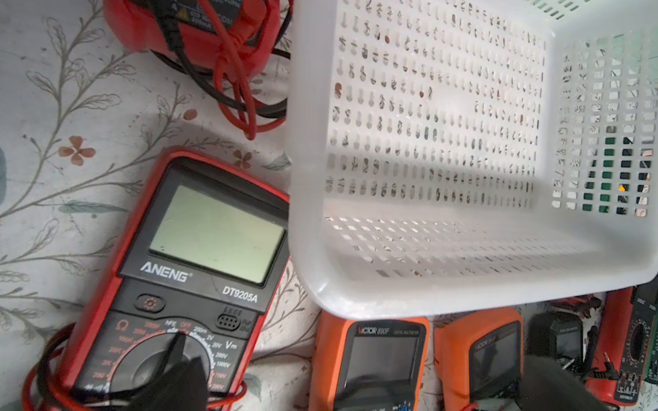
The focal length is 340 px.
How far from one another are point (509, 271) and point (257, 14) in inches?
7.32

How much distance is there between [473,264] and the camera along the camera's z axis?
0.636ft

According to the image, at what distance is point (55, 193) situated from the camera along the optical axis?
0.617 feet

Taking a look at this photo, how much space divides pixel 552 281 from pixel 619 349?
330mm

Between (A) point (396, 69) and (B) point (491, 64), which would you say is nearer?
(A) point (396, 69)

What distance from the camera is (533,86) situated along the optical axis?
1.085ft

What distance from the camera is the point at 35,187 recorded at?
185 millimetres

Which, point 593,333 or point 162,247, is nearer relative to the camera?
point 162,247

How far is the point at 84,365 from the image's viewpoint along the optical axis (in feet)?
0.560

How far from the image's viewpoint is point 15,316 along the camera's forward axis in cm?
18.8

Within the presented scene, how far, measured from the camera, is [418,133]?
0.279m

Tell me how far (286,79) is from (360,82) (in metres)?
0.056

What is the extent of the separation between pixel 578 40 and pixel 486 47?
11.6 centimetres

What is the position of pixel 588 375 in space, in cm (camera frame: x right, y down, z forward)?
(27.6, 16.9, 34.6)

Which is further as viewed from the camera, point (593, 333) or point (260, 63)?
point (593, 333)

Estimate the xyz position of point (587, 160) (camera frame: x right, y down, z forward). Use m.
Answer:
(0.254, -0.041, 0.309)

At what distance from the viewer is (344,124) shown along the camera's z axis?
0.811 feet

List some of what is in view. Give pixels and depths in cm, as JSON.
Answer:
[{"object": "white perforated basket", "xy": [301, 104], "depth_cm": 12.9}, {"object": "red multimeter", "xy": [200, 261], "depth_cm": 19.0}]
